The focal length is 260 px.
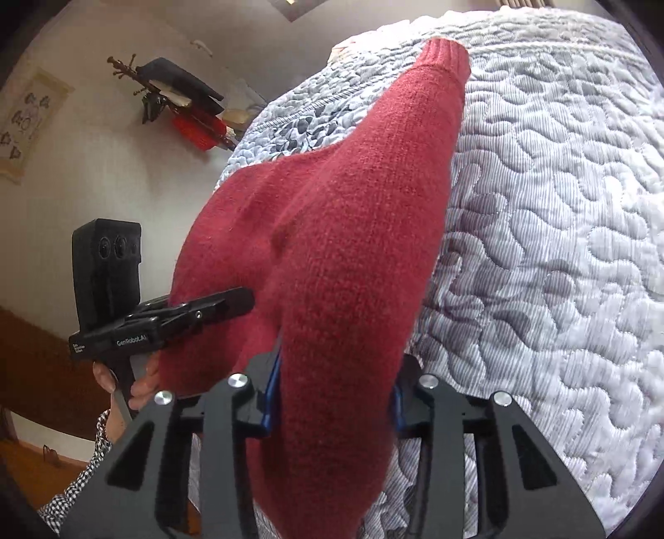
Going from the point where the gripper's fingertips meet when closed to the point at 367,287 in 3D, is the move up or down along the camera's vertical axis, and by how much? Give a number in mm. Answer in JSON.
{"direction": "up", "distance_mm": 32}

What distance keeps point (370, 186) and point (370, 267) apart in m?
0.03

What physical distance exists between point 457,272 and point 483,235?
1.09 inches

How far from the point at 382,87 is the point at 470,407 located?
304mm

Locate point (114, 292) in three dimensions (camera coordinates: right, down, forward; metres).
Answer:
(-0.160, 0.014, 0.134)

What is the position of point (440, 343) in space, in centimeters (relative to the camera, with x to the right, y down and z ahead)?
(6.0, 4.0, 13.2)

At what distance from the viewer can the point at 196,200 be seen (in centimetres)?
197.2

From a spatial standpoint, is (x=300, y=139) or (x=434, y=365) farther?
(x=300, y=139)

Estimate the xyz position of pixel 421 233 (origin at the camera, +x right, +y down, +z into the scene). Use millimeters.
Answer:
(32, -14, 89)

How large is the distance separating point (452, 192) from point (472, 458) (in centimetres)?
16.4

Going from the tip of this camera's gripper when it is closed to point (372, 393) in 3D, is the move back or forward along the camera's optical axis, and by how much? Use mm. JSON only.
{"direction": "back", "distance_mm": 50}

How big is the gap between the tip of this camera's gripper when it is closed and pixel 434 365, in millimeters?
58

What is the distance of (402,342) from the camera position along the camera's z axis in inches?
3.36

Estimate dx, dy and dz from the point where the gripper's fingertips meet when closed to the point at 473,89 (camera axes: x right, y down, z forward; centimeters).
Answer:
(11.6, -19.0, 2.0)

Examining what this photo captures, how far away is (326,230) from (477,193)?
0.372 ft

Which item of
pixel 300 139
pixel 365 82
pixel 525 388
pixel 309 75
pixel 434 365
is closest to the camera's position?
pixel 525 388

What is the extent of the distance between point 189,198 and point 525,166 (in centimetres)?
233.7

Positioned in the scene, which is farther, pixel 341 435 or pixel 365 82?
pixel 365 82

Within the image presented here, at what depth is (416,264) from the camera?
8.8 centimetres

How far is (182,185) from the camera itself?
5.987 ft

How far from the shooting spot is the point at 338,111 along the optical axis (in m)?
0.28

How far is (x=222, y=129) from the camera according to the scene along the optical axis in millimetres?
1707

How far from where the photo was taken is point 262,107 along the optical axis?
7.055 ft

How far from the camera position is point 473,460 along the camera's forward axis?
0.301 ft

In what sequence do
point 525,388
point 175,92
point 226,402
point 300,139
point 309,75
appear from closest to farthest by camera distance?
point 226,402 → point 525,388 → point 300,139 → point 175,92 → point 309,75

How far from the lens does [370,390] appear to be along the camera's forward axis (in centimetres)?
7.9

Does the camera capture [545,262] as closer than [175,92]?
Yes
